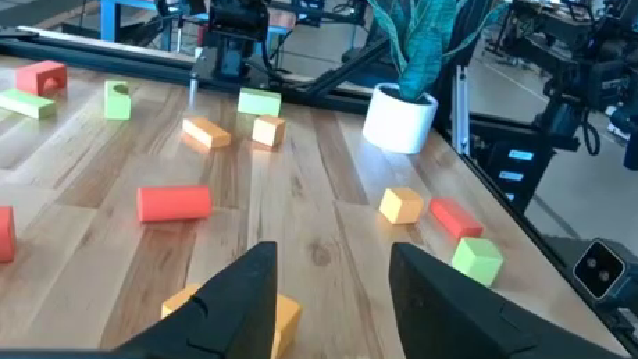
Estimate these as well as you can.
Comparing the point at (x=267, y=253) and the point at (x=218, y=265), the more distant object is the point at (x=218, y=265).
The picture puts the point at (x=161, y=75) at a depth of 72.0 centimeters.
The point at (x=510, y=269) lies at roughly 45.2 centimeters from the camera.
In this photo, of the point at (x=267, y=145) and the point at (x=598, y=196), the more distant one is the point at (x=598, y=196).
